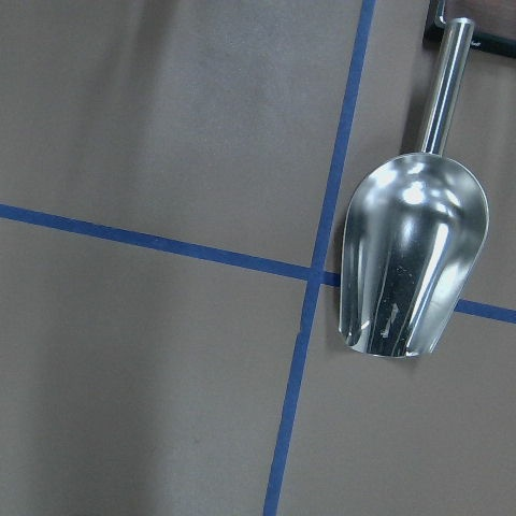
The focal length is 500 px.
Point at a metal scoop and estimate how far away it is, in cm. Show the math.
Location: (417, 214)
Edges: (378, 168), (487, 218)
Size in the image = sqrt((487 - 378)^2 + (218 - 168)^2) = 120 px
Real size: about 8.0 cm
Distance from the camera = focal length * real size / size in the image = 500 * 8.0 / 120 = 33.3 cm
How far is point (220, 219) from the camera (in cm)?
37.8
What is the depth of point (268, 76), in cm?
38.6
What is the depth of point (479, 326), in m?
0.379
